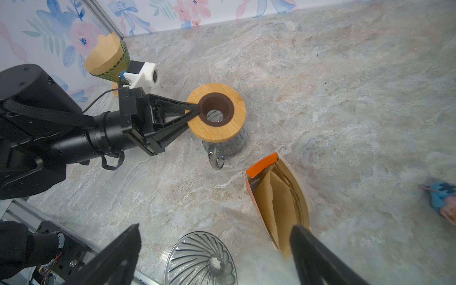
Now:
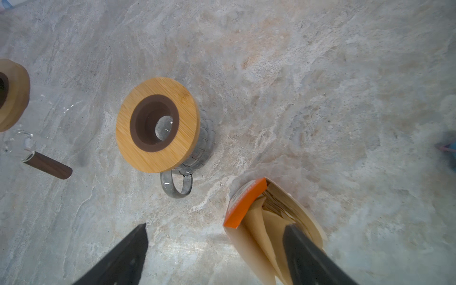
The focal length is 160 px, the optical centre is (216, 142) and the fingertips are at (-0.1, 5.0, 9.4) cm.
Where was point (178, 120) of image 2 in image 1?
[233, 112]
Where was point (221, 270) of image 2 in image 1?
[228, 237]
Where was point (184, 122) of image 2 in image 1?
[237, 114]
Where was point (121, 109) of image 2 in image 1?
[191, 94]
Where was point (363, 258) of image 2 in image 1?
[345, 258]
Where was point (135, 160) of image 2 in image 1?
[198, 128]
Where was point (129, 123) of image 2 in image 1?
[197, 104]
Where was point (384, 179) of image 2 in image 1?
[372, 201]
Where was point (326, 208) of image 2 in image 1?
[321, 211]
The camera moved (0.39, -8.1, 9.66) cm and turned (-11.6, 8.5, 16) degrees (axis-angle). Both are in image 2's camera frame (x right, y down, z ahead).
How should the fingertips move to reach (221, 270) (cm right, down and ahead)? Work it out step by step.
In image 1: (228, 237)
Lens distortion: small
Corrected for the turn = (228, 237) rotated by (11.6, -8.5, -16) degrees = (223, 194)
Shift in y = 194 - 270 = -76 px
Pixels from centre = 194 - 142 = 52 px
Depth = (focal length * move down - pixels from centre * move ahead) / shift = (160 * (-8.1) - 52 * 9.66) / (-76) = (-1296 - 502.32) / (-76) = -1798.32 / (-76) = 23.7 cm
Right of the camera: about 0.9 cm
Down from the camera: about 17.9 cm
Offset = (right, down, depth) - fingertips = (0.9, 17.9, 23.7) - (-0.1, 5.0, 9.4) = (1.0, 12.9, 14.3) cm
Is that point where the fingertips would close? no
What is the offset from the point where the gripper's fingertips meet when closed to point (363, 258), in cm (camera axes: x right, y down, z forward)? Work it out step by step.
In image 1: (345, 258)
Lens distortion: small
Corrected for the turn = (345, 258) rotated by (11.6, -8.5, -16) degrees = (318, 178)
Shift in y = 178 - 258 = -80 px
Pixels from centre = 178 - 142 = 36 px
Depth = (focal length * move down - pixels from centre * move ahead) / shift = (160 * (-8.1) - 36 * 9.66) / (-80) = (-1296 - 347.76) / (-80) = -1643.76 / (-80) = 20.5 cm
Right of the camera: about 19.0 cm
Down from the camera: about 13.9 cm
Offset = (right, down, depth) - fingertips = (19.0, 13.9, 20.5) - (-0.1, 5.0, 9.4) = (19.1, 8.9, 11.1) cm
Is that point where the fingertips would close? no
